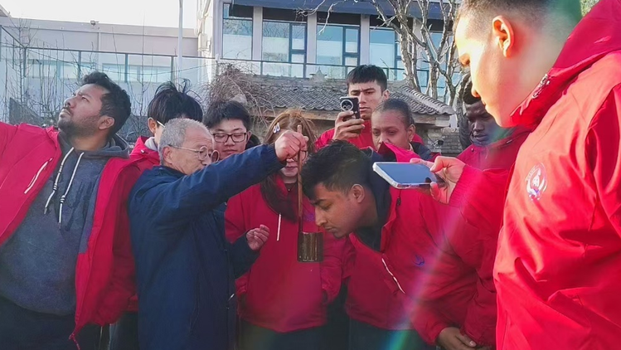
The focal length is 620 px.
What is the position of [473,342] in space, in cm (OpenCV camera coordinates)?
(70, 73, 275)

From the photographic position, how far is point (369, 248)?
329 cm

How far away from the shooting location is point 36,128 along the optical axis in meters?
3.31

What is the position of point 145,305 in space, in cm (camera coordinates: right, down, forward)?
(-78, 62, 290)

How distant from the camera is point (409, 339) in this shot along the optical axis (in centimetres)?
330

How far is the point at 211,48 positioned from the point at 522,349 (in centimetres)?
2259

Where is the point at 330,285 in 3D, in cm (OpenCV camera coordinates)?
(11, 62, 351)

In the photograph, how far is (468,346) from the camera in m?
2.75

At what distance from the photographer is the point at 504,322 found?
1574 mm

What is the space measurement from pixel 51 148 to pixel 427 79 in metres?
18.9

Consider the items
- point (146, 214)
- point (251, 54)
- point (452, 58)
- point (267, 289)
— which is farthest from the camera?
point (251, 54)

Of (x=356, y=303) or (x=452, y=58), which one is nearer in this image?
(x=356, y=303)

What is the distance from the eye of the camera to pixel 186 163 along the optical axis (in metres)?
3.17

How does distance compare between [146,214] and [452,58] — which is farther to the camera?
[452,58]

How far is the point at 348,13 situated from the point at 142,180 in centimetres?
2117

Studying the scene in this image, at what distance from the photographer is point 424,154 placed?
170 inches

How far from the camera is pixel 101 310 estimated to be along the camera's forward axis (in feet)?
10.6

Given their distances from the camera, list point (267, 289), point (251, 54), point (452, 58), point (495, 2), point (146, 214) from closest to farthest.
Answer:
point (495, 2) < point (146, 214) < point (267, 289) < point (452, 58) < point (251, 54)

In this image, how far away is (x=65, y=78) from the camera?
52.4 ft

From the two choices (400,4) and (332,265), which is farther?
(400,4)

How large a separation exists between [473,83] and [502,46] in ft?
0.49

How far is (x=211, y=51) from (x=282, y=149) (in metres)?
21.2

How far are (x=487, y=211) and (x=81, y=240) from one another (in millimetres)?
1974
